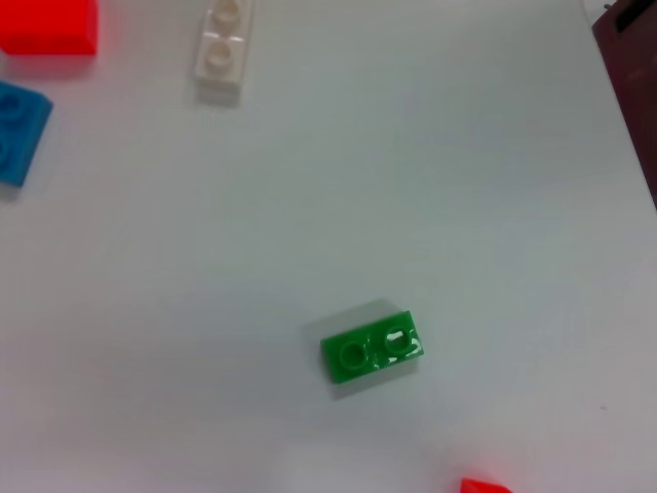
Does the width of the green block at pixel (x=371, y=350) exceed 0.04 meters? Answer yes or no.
no
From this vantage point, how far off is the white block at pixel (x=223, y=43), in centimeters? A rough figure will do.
Depth: 22 centimeters.
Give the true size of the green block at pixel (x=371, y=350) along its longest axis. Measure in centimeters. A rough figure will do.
It's 3 centimeters long.
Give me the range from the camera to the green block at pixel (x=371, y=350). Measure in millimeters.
210 millimeters from the camera.
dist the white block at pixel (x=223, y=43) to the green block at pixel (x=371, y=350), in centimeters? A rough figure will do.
12 centimeters
